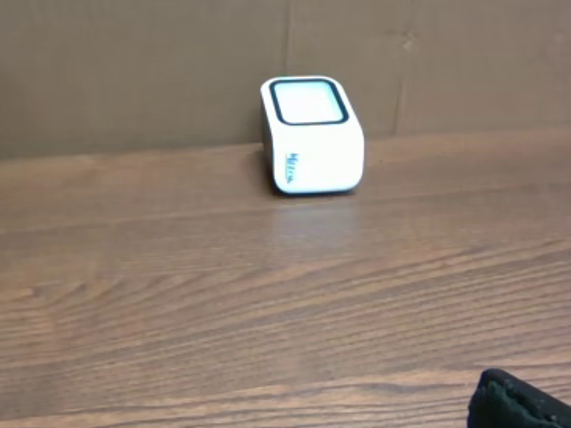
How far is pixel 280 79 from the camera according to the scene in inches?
21.83

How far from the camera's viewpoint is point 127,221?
46.1 cm

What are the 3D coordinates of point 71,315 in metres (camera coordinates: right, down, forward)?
(-0.153, 0.073, 0.348)

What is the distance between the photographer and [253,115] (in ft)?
2.04

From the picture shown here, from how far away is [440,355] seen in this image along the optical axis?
0.34 meters

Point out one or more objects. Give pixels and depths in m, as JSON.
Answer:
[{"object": "scanner", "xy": [312, 135], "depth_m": 0.494}]

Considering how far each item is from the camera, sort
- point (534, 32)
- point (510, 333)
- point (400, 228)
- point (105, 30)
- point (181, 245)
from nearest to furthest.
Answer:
1. point (510, 333)
2. point (181, 245)
3. point (400, 228)
4. point (105, 30)
5. point (534, 32)

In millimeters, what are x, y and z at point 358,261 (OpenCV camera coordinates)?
(57, 38, 425)

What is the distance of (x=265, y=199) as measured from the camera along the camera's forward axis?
50.8 centimetres

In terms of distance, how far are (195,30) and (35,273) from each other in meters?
0.32

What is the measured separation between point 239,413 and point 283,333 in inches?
2.83

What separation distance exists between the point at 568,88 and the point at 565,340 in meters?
0.46

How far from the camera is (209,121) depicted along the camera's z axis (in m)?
0.61

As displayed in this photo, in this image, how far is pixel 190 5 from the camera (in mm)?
544

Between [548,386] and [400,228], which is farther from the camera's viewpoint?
[400,228]

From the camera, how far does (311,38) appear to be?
1.943 ft

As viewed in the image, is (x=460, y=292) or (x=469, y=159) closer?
(x=460, y=292)

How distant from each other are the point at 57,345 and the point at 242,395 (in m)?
0.13
